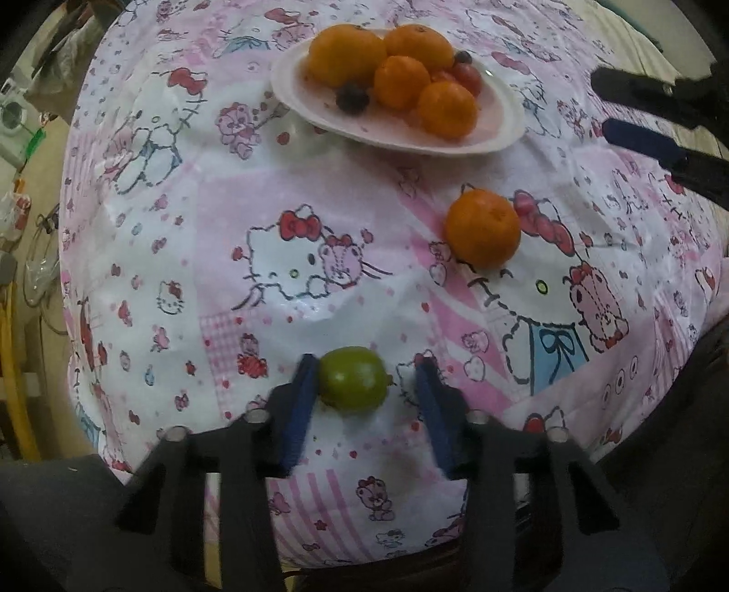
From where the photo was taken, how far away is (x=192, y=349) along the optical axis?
4.55 inches

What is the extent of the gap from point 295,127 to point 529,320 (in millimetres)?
191

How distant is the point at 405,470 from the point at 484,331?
0.265 feet

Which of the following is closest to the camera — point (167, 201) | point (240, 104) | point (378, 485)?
point (378, 485)

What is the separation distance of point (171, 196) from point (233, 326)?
93 mm

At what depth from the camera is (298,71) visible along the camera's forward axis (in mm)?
162

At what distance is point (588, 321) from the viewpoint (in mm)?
137

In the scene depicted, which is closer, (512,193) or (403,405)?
(403,405)

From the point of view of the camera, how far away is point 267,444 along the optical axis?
0.225 ft

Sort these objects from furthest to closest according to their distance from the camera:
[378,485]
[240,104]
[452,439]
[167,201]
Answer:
[240,104]
[167,201]
[378,485]
[452,439]

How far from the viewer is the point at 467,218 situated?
5.40 inches

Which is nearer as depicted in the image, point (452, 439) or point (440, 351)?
point (452, 439)

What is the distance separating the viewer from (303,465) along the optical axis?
0.111m

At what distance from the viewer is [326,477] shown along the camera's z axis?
10.9 centimetres

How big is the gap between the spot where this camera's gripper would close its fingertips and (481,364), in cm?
5.9

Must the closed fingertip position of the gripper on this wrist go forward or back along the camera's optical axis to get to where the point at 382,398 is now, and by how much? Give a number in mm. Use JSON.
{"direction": "back", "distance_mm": 19}

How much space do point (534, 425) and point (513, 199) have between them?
145 millimetres

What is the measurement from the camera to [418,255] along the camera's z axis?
0.494 ft

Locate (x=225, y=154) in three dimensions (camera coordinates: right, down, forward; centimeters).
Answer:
(-9.1, -8.9, 14.9)

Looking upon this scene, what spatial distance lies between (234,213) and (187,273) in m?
0.042

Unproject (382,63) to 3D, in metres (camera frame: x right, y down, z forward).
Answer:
(0.011, -0.160, 0.148)

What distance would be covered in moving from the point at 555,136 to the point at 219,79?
0.297 meters

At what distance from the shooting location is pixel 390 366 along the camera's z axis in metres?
0.129

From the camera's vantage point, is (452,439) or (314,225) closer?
(452,439)

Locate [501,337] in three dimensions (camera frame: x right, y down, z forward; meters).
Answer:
(0.072, 0.024, 0.137)

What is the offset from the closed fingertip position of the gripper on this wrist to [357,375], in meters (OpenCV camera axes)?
(-0.003, -0.002, -0.023)

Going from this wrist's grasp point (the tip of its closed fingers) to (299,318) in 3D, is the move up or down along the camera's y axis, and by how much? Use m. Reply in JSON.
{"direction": "up", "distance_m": 0.022}
